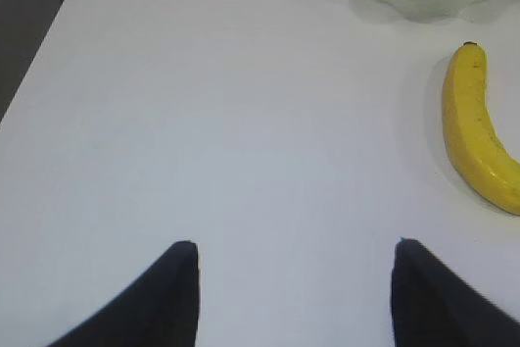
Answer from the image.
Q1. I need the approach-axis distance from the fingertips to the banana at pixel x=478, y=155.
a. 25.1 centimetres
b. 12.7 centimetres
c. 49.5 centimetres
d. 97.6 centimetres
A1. a

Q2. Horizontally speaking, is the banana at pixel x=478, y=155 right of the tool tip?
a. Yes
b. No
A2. a

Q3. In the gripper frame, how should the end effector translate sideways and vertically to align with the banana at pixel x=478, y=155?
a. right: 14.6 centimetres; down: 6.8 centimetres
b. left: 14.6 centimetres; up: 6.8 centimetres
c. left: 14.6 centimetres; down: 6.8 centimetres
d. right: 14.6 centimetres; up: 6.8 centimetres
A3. a

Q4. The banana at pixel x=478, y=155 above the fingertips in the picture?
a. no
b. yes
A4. b

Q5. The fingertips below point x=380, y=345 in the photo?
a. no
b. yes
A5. a

